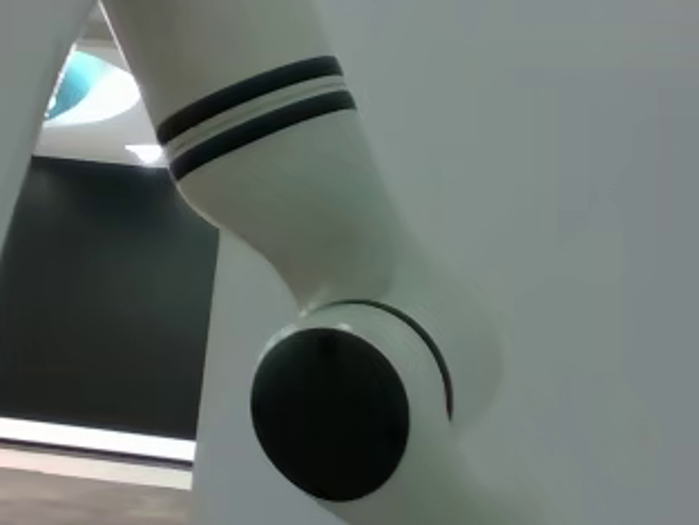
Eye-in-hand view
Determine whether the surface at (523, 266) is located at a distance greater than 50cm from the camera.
yes
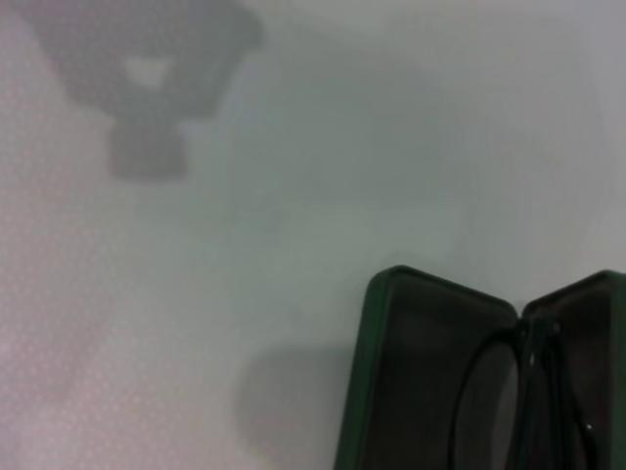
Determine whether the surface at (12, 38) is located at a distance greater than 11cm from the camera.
yes
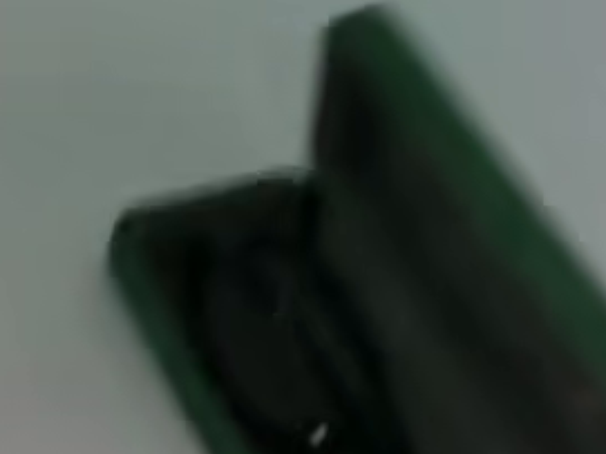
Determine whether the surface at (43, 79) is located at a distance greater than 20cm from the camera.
yes
